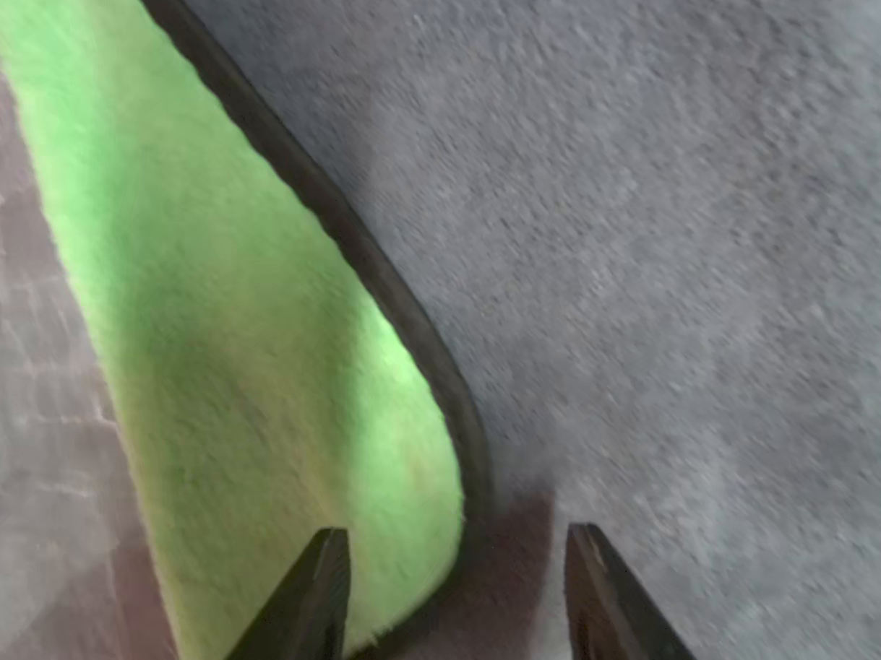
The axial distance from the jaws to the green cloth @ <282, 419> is three centimetres.
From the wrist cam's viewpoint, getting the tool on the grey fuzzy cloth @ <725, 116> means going up.
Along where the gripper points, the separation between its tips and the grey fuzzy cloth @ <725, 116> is three centimetres.
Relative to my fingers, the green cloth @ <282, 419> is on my left.
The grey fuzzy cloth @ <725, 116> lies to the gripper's right.
